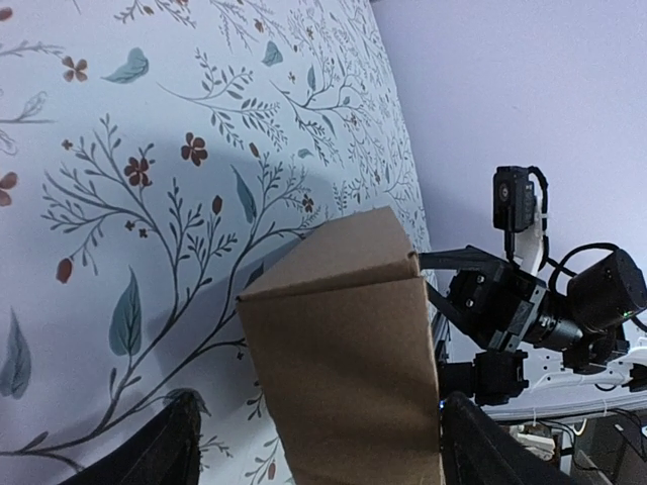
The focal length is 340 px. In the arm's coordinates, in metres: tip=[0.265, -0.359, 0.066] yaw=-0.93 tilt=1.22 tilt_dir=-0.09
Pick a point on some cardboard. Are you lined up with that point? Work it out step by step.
Cardboard: at (336, 320)
Where the gripper would land if lowered straight down: (293, 412)
Error right in the picture ≈ -0.006 m (as if seen from straight overhead; perspective puts the point's pixel right of the landing spot)
Error up in the picture ≈ 0.028 m
Picture right, in the arm's axes = (cos(yaw), sin(yaw)) = (cos(-0.93), sin(-0.93)) = (0.598, -0.802)
Picture up, in the arm's axes = (-sin(yaw), cos(yaw)) = (0.802, 0.598)
Move = error right · picture right + error up · picture up = -0.006 · (0.598, -0.802) + 0.028 · (0.802, 0.598) = (0.019, 0.022) m
New position = tip + move = (0.265, -0.359) + (0.019, 0.022) = (0.284, -0.337) m
Length of the move = √(0.019² + 0.022²) = 0.029 m
Lined up (within 0.02 m)? 0.029 ≥ 0.02, so no
